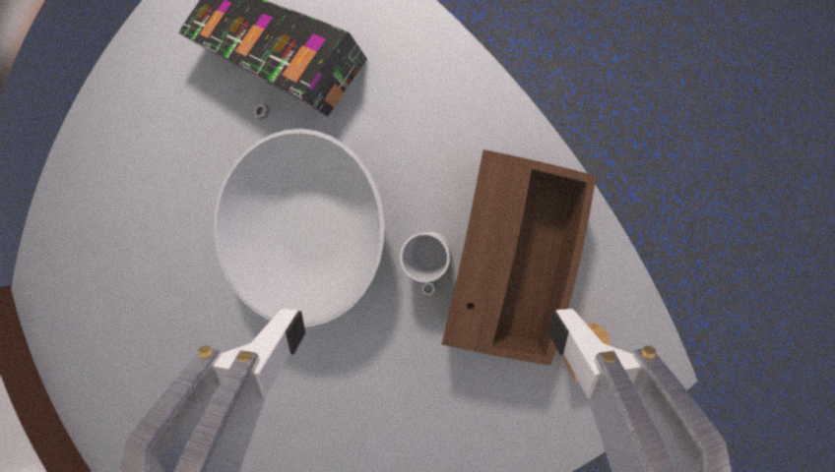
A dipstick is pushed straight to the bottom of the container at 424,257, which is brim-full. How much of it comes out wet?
3.4 centimetres

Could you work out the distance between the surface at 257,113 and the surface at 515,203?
23.6 centimetres

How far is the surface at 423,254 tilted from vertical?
90°

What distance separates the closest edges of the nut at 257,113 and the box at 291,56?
1.9 centimetres

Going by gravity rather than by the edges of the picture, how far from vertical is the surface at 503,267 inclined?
90°

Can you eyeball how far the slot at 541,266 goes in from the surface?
3.2 centimetres

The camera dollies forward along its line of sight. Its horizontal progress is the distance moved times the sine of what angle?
9°

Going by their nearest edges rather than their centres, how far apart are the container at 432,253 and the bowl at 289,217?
1.2 centimetres

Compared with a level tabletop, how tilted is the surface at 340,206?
4°

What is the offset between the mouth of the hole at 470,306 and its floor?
1.0 centimetres

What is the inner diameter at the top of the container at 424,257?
3.0 centimetres

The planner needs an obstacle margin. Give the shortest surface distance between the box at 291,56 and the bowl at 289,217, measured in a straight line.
2.1 centimetres

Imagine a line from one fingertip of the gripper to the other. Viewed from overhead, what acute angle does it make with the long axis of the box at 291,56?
33°

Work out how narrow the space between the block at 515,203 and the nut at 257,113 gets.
19.3 centimetres

